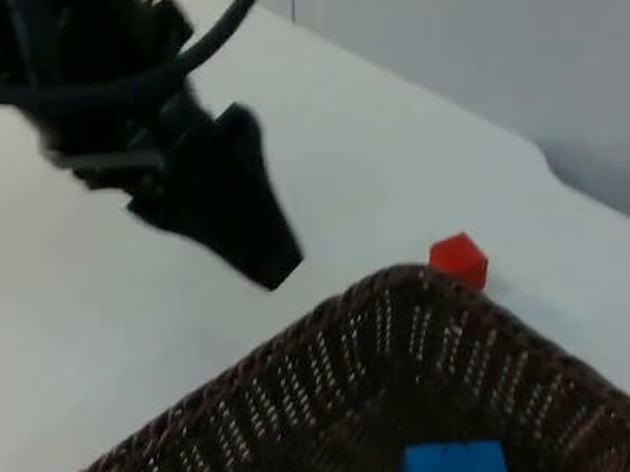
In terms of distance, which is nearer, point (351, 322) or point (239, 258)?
point (239, 258)

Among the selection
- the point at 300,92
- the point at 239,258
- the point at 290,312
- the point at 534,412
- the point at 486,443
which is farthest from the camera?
the point at 300,92

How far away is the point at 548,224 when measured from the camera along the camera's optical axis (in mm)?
707

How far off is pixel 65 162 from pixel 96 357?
28.8 centimetres

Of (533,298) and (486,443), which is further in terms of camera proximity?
(533,298)

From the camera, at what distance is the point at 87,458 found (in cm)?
54.7

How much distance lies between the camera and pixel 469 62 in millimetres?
781

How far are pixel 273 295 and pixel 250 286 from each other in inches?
0.73

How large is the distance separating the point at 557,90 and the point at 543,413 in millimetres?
298

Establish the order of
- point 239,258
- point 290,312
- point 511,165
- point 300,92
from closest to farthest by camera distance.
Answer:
point 239,258 < point 290,312 < point 511,165 < point 300,92

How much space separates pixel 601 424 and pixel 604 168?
0.290m

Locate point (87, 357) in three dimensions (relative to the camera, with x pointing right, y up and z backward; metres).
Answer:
(-0.147, -0.079, -0.604)

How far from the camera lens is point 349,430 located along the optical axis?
552 millimetres

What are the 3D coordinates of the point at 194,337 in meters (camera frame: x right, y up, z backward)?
(-0.079, -0.067, -0.619)

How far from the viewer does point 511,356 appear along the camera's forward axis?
537mm

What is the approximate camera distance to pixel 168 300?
64.4cm

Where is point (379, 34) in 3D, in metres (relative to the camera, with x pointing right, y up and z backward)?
(0.055, 0.172, -0.835)

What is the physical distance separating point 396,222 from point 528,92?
154 millimetres

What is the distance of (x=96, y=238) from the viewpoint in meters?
0.691

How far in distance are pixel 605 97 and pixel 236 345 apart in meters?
0.328

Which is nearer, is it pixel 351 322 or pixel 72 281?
pixel 351 322

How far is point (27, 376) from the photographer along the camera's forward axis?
1.945 feet

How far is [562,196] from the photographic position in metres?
0.731
